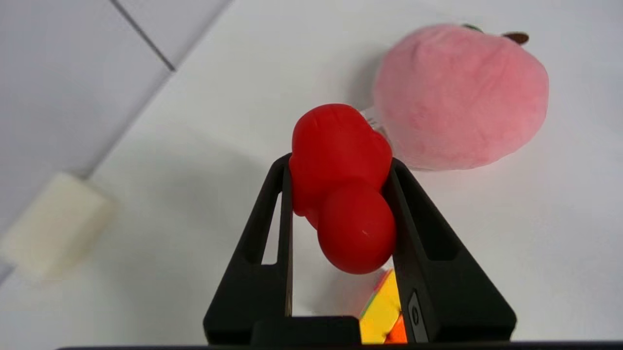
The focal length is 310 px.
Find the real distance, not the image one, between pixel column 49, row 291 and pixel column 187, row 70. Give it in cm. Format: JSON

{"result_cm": 25.7}

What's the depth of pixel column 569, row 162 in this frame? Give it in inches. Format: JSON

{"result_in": 10.2}

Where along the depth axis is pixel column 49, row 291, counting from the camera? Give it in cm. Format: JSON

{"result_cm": 28.9}

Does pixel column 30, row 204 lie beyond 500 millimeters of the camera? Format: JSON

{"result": false}

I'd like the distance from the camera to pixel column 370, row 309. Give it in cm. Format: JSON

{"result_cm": 19.9}

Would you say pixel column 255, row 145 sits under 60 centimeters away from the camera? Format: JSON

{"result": true}

